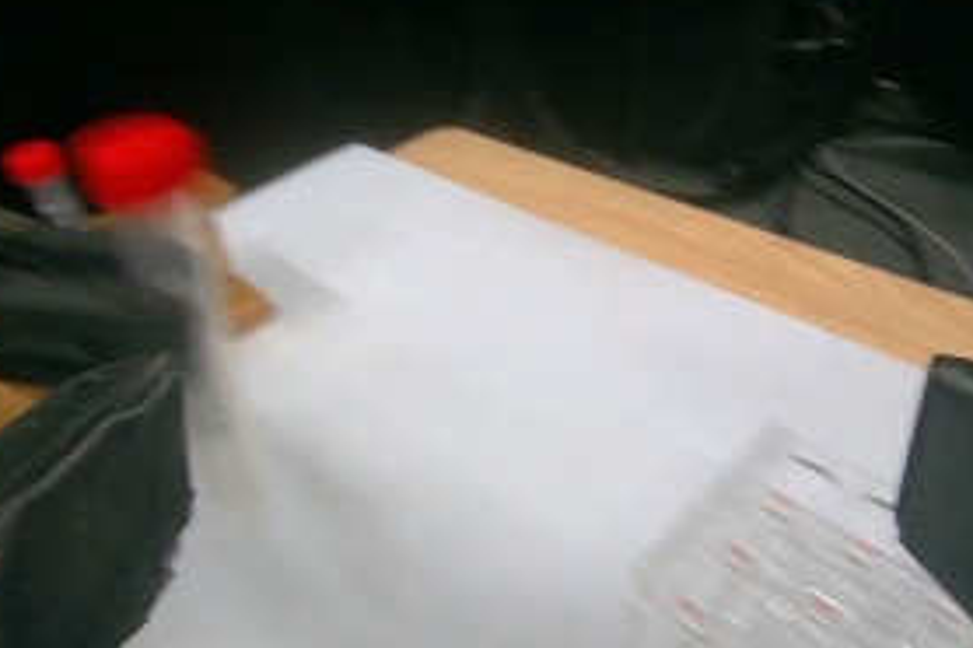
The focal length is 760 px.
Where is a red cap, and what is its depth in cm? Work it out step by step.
Pixel: (138, 152)
Endpoints: (82, 183), (188, 130)
Apparent size = √((188 − 82)² + (183 − 130)²) = 119 px
Real size ≈ 2.2 cm
Distance = focal length × real size ÷ apparent size = 760 × 2.2 ÷ 119 = 14.1 cm
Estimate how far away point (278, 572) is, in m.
0.309
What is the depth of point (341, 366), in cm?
40.7
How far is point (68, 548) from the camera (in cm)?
6.5
